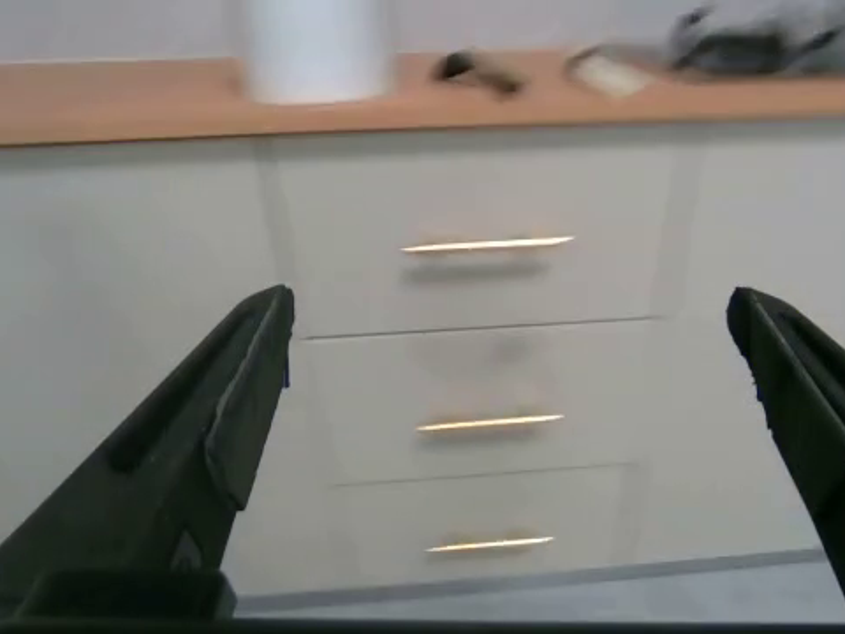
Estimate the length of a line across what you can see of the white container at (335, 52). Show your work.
Actual span: about 13.8 cm
Edges: (243, 52), (391, 52)
Apparent span = 391 - 243 = 148 px
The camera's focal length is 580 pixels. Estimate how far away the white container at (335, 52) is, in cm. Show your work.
Distance from the camera = focal length * actual span / apparent span = 580 * 13.8 / 148 = 54.1 cm
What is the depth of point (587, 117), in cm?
55.0
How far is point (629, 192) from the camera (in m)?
0.610
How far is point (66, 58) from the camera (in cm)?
97.3
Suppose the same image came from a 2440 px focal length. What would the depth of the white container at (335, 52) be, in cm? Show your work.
Distance from the camera = focal length * actual span / apparent span = 2440 * 13.8 / 148 = 227.5 cm
